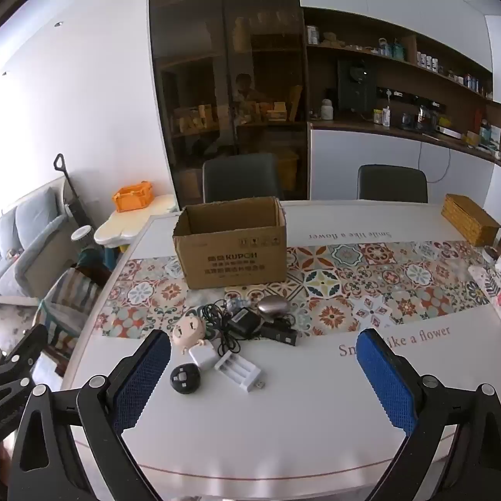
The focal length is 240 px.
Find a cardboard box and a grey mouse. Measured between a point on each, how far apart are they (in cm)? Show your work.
Cardboard box: pixel (224, 242), depth ≈ 46.1 cm
Grey mouse: pixel (273, 306), depth ≈ 46.4 cm
Difference in the image plane ≈ 15.9 cm
Depth difference = 46.4 - 46.1 = 0.3 cm
Distance = √(difference in the image plane² + depth difference²) = √(15.9² + 0.3²) = 15.9 cm
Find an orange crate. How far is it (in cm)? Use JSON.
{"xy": [132, 197], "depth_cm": 150.3}
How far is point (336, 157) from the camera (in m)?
1.166
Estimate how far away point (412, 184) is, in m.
0.854
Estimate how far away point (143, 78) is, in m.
1.144
